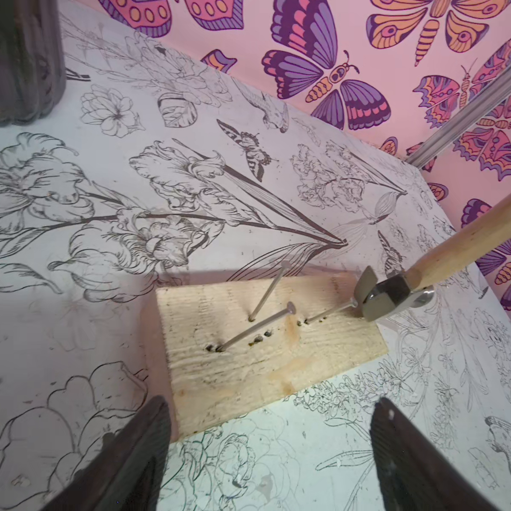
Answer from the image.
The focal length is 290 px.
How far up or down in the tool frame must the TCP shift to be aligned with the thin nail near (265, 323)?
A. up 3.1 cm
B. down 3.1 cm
B.

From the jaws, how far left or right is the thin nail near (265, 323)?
Left 0.5 cm.

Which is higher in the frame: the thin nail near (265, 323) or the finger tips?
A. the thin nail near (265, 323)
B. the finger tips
A.

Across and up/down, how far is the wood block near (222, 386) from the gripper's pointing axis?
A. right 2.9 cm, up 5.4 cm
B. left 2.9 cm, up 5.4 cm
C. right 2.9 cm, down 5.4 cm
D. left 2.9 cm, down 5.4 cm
D.

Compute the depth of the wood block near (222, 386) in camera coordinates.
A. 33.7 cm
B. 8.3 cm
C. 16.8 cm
C.

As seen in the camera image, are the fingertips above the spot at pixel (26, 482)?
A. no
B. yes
B.

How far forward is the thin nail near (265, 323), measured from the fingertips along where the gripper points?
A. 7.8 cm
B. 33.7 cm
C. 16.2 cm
A.

